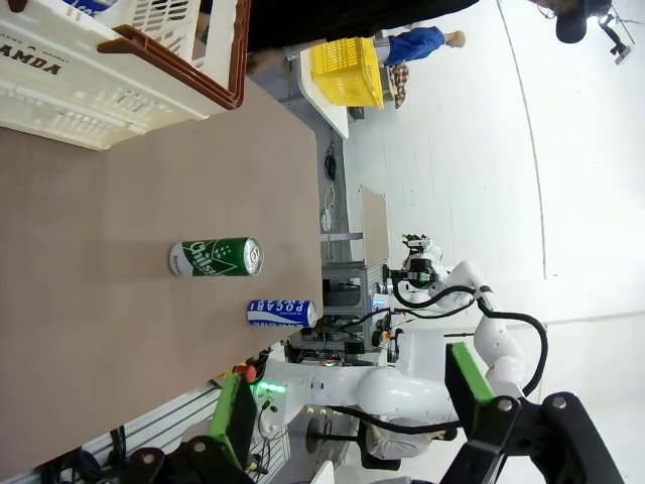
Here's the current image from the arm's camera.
Input: Someone wants to drag the green can at (238,256) to the basket at (346,75). Do they drag it right or left in the picture?
a) right
b) left
Output: a) right
Input: Is the blue can at (263,313) too big across to fit between gripper fingers set to 2 centimeters?
a) Yes
b) No
Output: a) Yes
Input: If someone dragged the green can at (238,256) to the basket at (346,75), would that drag bring the object closer to the camera or farther from it?
a) closer
b) farther
Output: b) farther
Input: Toward the blue can at (263,313), how far does the basket at (346,75) need to go in each camera direction: left/right, up/down, forward/back?
a) right: 19 centimeters, up: 70 centimeters, back: 42 centimeters
b) right: 19 centimeters, down: 70 centimeters, back: 42 centimeters
c) left: 19 centimeters, down: 70 centimeters, back: 42 centimeters
d) left: 19 centimeters, up: 70 centimeters, back: 42 centimeters
Output: c) left: 19 centimeters, down: 70 centimeters, back: 42 centimeters
Input: is the green can at (238,256) less than 3 centimeters across
a) Yes
b) No
Output: b) No
Input: In image coordinates, must the green can at (238,256) move up or down to reach the basket at (346,75)?
a) down
b) up
Output: b) up
